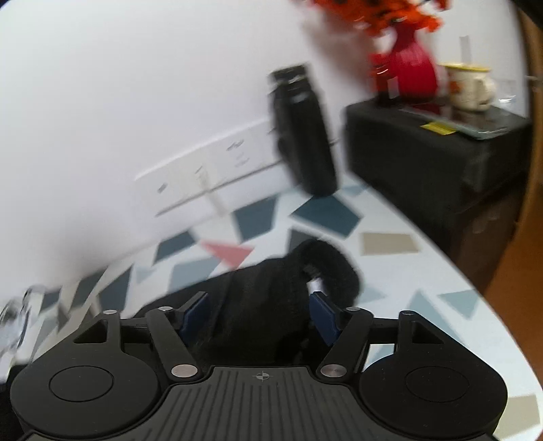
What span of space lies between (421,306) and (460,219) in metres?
0.147

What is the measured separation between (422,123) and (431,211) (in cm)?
13.2

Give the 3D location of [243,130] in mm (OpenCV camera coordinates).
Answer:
(-29, -207, 463)

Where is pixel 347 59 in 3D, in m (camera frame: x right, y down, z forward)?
(0.184, -0.370, 0.412)

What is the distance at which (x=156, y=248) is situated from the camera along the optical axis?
0.506 m

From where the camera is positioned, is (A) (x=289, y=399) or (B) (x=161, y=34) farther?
(B) (x=161, y=34)

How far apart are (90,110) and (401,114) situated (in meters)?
0.561

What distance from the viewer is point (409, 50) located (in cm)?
29.7

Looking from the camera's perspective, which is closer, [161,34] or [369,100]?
[161,34]

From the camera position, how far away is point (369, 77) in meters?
0.438

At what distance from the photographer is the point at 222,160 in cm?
48.8

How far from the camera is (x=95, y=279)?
508 millimetres

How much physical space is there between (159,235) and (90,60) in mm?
415

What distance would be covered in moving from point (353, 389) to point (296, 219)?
38.4 cm

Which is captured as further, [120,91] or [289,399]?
[120,91]

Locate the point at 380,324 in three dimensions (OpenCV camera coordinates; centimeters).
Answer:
(4.4, 3.2, 8.2)

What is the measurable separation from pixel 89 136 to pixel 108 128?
0.154ft

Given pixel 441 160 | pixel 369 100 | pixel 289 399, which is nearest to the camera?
pixel 289 399

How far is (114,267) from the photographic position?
1.689ft

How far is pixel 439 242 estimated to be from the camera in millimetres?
312

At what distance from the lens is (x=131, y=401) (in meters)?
0.042

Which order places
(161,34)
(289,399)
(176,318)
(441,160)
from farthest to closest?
(161,34) > (441,160) > (176,318) > (289,399)

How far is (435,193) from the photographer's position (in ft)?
0.960
